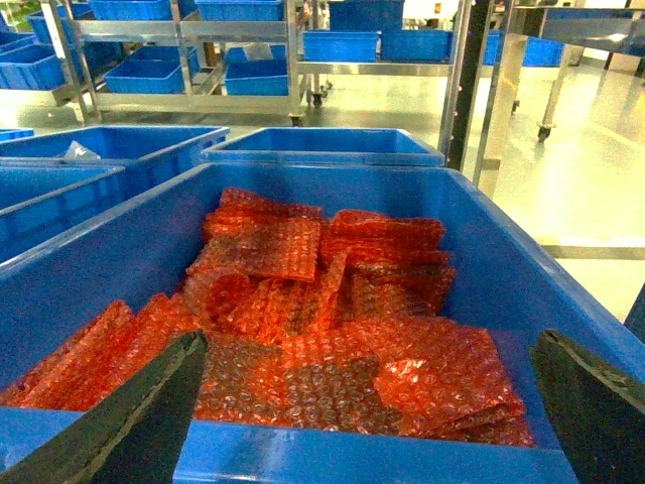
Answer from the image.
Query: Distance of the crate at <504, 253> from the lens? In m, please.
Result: 0.309
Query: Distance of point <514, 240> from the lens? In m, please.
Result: 0.295
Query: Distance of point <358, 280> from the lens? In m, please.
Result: 0.440
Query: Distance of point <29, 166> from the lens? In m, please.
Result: 0.572
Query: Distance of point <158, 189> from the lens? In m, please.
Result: 0.429
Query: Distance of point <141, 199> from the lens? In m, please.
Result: 0.389
